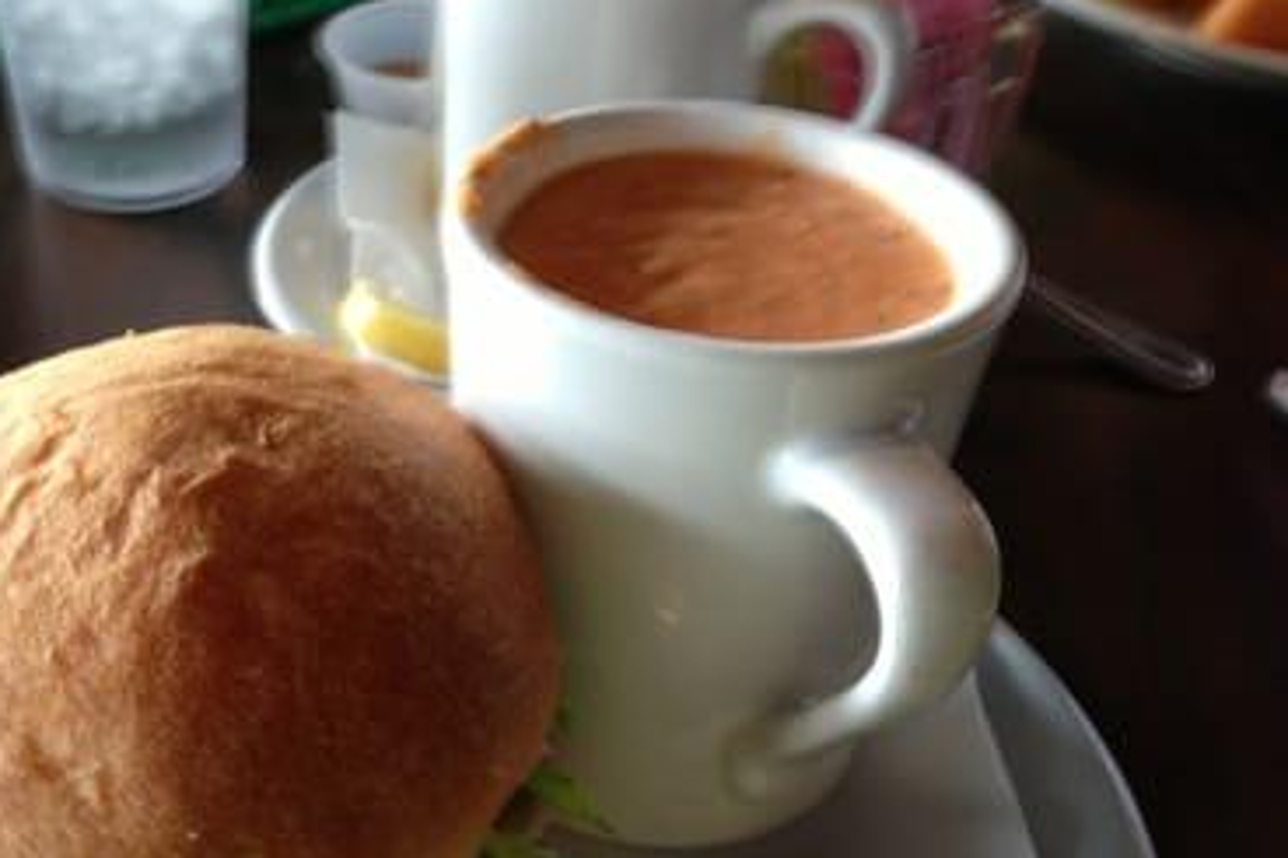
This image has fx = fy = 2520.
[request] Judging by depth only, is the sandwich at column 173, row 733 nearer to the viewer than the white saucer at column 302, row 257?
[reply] Yes
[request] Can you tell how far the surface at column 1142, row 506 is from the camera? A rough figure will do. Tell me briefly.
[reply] It's about 492 mm away.
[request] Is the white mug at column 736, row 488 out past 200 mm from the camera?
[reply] Yes
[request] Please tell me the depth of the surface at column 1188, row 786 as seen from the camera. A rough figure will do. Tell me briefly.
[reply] 427 mm from the camera.
